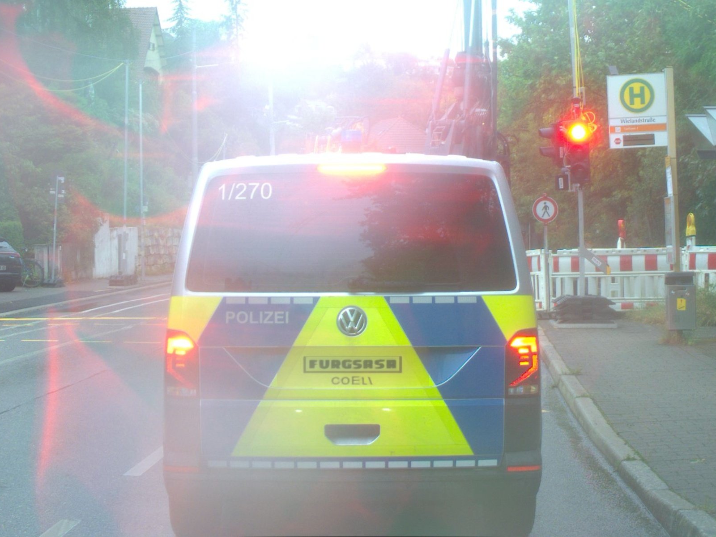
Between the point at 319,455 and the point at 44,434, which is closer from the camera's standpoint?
the point at 319,455

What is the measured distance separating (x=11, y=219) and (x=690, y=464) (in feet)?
114

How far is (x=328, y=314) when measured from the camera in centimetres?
698

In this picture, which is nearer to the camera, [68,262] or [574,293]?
[574,293]

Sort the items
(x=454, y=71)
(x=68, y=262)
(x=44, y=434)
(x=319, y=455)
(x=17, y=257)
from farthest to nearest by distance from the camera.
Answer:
(x=454, y=71)
(x=68, y=262)
(x=17, y=257)
(x=44, y=434)
(x=319, y=455)

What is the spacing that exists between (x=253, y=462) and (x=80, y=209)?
121 feet

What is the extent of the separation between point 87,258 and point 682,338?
27679mm

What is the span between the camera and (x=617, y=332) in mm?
21361

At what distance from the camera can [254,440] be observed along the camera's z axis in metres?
7.00

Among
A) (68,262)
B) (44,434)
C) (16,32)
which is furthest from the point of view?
(16,32)

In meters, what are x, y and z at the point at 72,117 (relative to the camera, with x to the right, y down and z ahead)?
(-8.19, -4.32, 43.99)

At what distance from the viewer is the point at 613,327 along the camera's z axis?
72.6ft

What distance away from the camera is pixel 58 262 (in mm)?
40895

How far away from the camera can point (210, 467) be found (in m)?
6.97

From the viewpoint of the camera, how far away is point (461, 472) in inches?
276

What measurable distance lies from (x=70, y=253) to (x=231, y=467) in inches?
1419

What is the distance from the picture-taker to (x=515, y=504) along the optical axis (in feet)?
22.8

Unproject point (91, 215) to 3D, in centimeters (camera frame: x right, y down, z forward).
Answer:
(-756, -150, 4352)

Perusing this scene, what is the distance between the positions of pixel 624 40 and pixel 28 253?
1482 cm

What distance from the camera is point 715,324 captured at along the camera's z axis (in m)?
22.2

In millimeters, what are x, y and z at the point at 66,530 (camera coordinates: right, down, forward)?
(-1526, 1365, 8029)

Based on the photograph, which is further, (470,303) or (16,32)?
(16,32)

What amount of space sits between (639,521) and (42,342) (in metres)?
13.7
